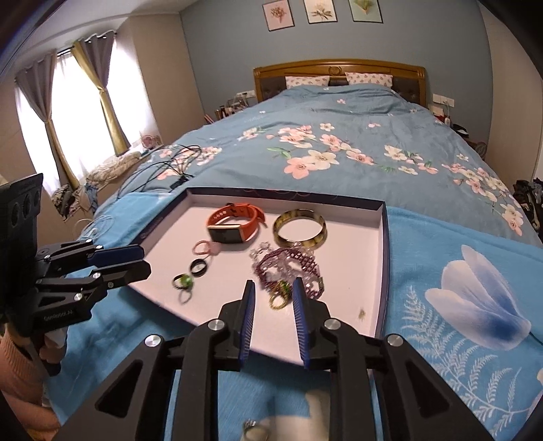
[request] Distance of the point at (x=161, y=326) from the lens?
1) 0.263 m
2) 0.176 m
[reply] 2)
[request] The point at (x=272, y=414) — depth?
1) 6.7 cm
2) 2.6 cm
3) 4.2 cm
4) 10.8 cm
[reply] 4)
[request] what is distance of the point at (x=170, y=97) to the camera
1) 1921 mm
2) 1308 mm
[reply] 1)
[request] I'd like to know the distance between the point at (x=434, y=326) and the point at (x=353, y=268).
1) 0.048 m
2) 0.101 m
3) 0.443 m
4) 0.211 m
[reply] 2)
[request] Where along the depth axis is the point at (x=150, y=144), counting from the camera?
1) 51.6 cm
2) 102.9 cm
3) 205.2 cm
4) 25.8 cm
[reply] 3)
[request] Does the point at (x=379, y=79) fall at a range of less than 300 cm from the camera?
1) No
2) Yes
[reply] 2)
